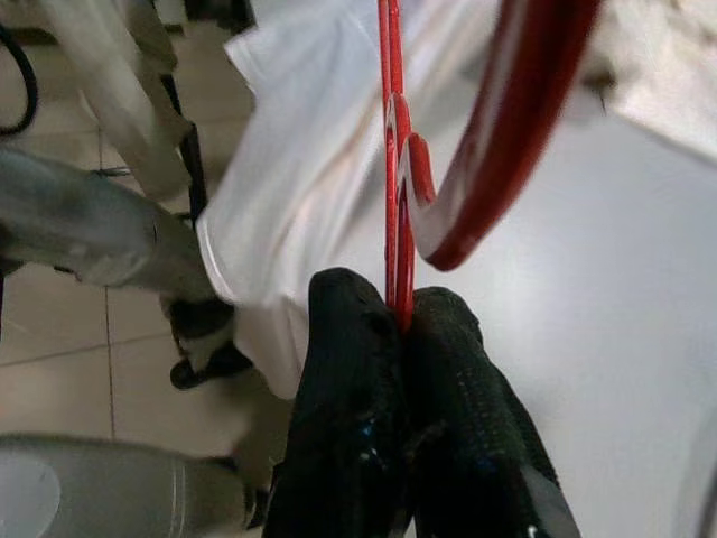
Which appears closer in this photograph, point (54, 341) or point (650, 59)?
point (650, 59)

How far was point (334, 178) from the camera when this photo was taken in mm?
262

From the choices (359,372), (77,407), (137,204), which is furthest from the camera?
(77,407)

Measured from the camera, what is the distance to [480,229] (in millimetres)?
61

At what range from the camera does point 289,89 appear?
0.29 metres

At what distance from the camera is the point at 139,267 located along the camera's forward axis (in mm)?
484

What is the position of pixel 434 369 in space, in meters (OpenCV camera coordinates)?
(0.011, 0.015, 0.066)

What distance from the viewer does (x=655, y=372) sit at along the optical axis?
0.24 m

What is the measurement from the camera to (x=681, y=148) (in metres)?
0.32

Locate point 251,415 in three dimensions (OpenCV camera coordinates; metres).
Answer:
(-0.210, 0.284, 0.866)

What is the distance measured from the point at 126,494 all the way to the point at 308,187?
270 millimetres

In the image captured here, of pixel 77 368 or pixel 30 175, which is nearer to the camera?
pixel 30 175

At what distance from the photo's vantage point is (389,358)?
65 millimetres

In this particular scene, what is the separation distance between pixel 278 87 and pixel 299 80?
0.01m

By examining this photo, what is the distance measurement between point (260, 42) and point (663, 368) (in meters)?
0.33

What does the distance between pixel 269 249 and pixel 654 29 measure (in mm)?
329

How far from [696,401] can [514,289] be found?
0.11m

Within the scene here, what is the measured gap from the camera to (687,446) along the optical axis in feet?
0.75

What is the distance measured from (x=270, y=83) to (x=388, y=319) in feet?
0.88

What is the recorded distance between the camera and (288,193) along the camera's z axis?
254mm

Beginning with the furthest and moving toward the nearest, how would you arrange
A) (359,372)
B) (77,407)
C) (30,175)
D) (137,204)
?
(77,407), (137,204), (30,175), (359,372)

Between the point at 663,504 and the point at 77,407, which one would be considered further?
the point at 77,407

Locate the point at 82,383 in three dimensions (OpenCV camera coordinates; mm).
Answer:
(-537, 225, 865)
